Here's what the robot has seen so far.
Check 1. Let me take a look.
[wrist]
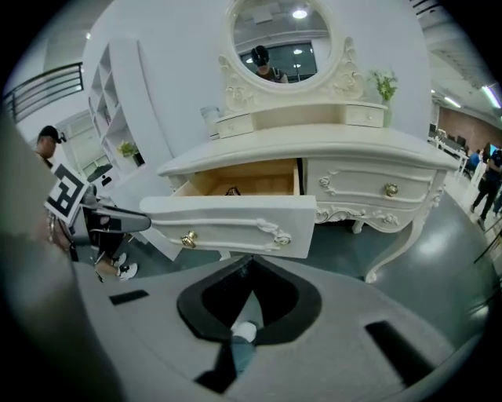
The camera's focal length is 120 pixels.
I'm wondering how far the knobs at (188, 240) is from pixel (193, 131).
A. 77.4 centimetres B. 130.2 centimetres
A. 77.4 centimetres
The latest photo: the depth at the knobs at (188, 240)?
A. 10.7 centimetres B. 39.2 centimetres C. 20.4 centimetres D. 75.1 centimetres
C. 20.4 centimetres
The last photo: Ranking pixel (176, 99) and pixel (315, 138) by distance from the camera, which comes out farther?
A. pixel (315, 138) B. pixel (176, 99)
B. pixel (176, 99)
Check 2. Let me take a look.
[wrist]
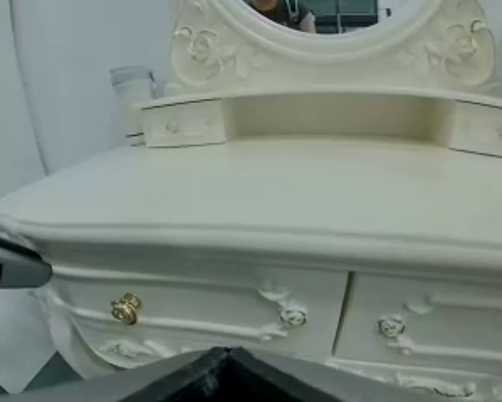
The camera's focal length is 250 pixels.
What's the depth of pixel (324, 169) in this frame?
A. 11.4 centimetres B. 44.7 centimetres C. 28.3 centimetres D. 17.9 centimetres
C. 28.3 centimetres
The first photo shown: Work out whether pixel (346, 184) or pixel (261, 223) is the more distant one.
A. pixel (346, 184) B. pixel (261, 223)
A. pixel (346, 184)
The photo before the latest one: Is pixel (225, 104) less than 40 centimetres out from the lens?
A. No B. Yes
A. No
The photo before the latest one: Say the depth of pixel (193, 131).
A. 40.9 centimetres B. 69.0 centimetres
B. 69.0 centimetres
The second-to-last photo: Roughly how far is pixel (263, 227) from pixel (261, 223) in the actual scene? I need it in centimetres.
0.7 centimetres.
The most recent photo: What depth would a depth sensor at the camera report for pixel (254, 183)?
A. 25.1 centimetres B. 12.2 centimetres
A. 25.1 centimetres
